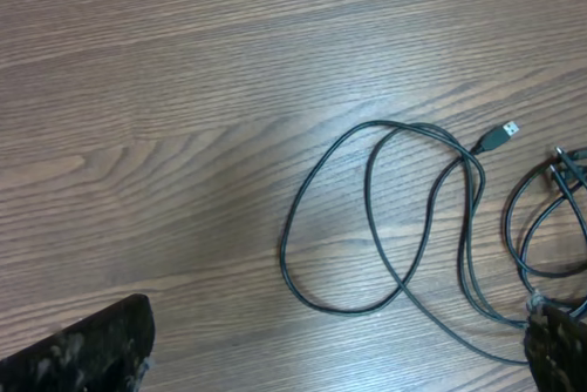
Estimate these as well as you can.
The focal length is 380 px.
tcp to the plug at [507, 130] along the approach axis, how far
[cm] Return JSON. -> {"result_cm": 28.2}
Which side would I find the plug at [507, 130] on relative to my fingers, left or right? Return JSON. -> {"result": "right"}
